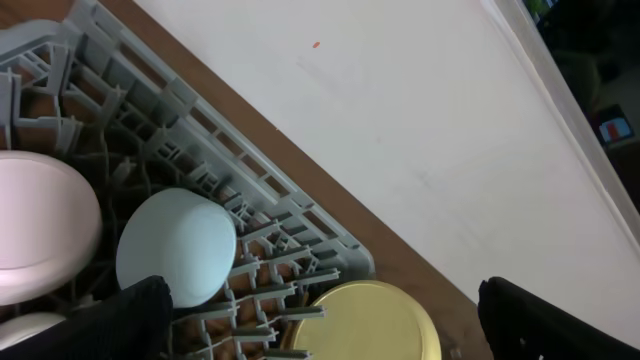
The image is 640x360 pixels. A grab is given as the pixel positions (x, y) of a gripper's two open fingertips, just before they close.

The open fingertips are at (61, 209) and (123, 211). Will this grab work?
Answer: No

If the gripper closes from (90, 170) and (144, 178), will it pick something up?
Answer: Yes

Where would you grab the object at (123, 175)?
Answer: [[98, 167], [138, 176]]

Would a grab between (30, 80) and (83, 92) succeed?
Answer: No

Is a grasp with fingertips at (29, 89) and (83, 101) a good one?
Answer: No

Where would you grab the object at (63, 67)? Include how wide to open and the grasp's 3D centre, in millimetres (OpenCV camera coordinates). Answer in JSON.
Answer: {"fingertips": [[31, 58], [82, 76]], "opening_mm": 40, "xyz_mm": [-264, -113, 321]}

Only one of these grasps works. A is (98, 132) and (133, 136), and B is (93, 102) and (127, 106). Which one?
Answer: B

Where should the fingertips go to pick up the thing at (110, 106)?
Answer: [[92, 98], [127, 116]]

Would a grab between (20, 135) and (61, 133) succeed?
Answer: No

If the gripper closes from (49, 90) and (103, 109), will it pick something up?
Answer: No

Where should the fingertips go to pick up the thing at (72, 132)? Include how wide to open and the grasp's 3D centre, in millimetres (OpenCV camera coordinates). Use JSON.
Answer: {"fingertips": [[31, 129], [96, 130]], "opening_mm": 49, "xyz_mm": [-239, -48, 300]}

